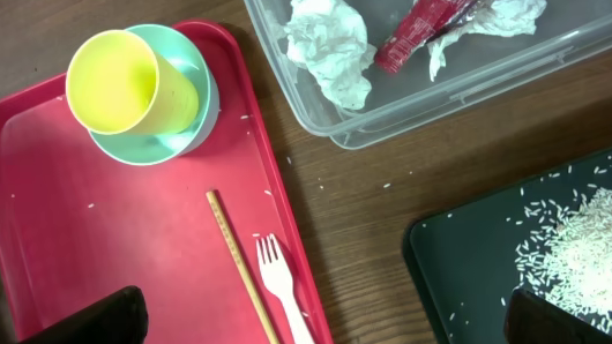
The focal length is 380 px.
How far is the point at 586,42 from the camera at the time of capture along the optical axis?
0.952 ft

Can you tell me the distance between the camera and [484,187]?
0.31 meters

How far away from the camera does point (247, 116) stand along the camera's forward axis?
1.138ft

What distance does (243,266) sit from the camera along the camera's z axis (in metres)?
0.34

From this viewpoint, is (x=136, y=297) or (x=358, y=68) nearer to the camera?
(x=136, y=297)

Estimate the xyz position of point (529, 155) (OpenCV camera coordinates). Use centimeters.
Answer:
(18.5, -1.4, 29.9)

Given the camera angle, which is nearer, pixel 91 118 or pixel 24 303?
pixel 91 118

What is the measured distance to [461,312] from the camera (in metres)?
0.30

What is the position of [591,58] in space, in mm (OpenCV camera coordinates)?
(234, -93, 291)

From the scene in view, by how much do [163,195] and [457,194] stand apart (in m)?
0.27

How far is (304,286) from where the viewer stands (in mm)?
329

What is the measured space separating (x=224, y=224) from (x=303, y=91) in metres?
0.15

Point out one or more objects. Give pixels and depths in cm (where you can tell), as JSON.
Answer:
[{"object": "shallow black rectangular tray", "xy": [467, 249], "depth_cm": 30.5}, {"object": "small crinkled red sachet wrapper", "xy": [445, 8], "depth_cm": 28.4}, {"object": "clear rectangular plastic tub", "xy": [584, 47]}]

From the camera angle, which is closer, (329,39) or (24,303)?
(329,39)

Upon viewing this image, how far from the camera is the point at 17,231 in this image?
1.293ft

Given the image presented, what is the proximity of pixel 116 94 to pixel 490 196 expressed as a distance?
1.040ft

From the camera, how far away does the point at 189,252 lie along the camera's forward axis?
0.35 metres

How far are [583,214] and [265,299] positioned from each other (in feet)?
0.90
